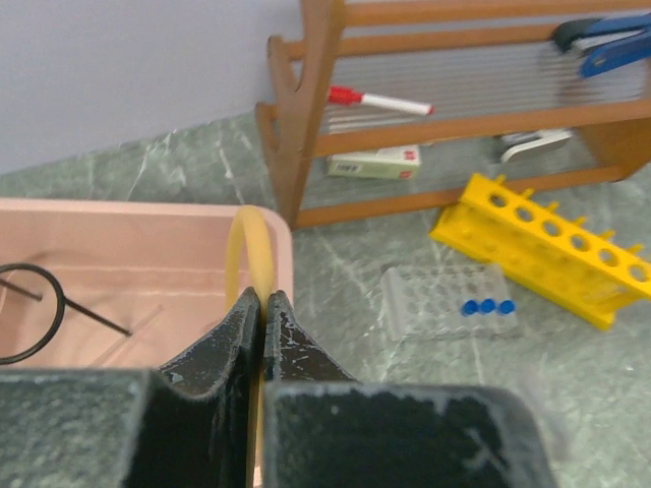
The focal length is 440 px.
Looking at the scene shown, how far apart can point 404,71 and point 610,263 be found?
0.982 ft

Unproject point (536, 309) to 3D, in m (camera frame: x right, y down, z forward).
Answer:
(0.250, 0.078, 0.546)

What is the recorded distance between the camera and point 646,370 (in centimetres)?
53.4

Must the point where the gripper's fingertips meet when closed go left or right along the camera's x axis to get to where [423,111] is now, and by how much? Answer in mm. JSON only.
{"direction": "right", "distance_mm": 114}

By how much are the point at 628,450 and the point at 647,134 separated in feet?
1.269

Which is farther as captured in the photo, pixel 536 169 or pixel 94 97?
pixel 536 169

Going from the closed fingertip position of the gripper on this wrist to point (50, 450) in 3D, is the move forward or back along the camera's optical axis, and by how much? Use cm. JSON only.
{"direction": "back", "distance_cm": 11.9}

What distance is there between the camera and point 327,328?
0.488 m

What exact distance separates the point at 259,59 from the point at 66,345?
39.8 cm

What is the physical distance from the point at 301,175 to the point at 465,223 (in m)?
0.248

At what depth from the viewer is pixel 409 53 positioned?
1.594 ft

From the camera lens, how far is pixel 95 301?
1.477 feet

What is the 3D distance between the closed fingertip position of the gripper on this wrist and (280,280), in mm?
201

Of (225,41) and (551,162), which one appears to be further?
(551,162)

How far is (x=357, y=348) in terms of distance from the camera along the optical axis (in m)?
0.484

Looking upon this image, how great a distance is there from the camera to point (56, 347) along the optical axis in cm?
42.2

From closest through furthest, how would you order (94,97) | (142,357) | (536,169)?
(142,357) → (94,97) → (536,169)

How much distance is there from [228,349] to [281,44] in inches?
15.84

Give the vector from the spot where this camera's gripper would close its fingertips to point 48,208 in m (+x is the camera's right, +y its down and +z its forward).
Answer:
(-0.207, -0.047, 0.190)

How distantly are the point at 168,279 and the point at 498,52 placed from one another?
0.446 m

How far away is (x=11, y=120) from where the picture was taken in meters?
0.451

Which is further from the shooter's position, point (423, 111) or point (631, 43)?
point (631, 43)

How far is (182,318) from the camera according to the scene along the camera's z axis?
0.459m

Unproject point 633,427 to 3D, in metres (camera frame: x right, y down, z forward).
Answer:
(0.330, 0.198, 0.500)

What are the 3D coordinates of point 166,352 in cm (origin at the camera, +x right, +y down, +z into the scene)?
(-16.5, 11.2, 44.1)

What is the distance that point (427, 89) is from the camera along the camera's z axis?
46.8 centimetres

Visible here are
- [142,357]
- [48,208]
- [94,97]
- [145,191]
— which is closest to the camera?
[48,208]
